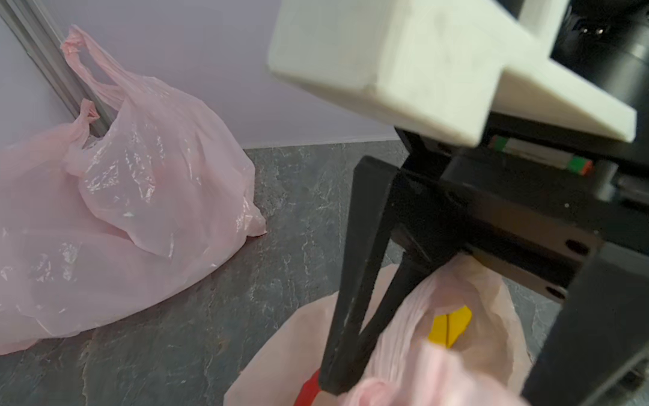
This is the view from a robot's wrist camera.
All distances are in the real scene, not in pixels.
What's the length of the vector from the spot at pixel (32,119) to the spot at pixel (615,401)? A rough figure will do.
75 centimeters
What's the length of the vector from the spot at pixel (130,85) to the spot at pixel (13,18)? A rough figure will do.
20 centimeters
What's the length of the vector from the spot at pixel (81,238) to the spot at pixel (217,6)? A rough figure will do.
34 centimeters
